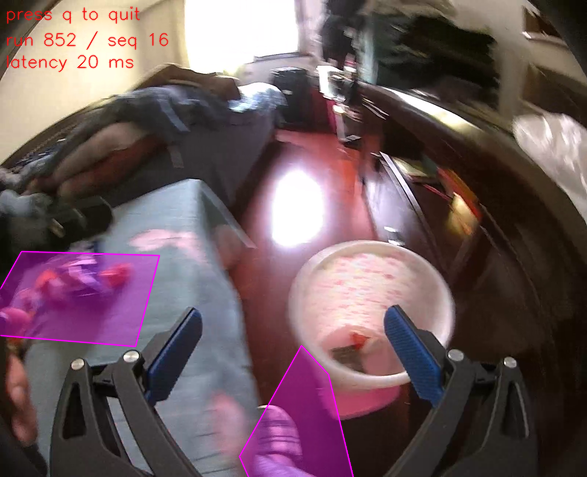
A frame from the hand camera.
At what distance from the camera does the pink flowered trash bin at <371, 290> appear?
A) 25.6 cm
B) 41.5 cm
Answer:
B
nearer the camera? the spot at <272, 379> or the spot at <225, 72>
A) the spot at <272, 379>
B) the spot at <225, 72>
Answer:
A
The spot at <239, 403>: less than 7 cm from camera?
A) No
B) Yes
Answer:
A
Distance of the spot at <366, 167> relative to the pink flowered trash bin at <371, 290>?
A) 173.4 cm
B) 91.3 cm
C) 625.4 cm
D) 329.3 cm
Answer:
B
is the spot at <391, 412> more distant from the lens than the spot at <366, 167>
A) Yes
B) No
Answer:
B
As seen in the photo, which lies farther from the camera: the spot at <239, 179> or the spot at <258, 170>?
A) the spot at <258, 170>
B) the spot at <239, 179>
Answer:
A
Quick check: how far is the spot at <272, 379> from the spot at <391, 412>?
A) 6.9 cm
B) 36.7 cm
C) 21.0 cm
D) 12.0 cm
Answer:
B
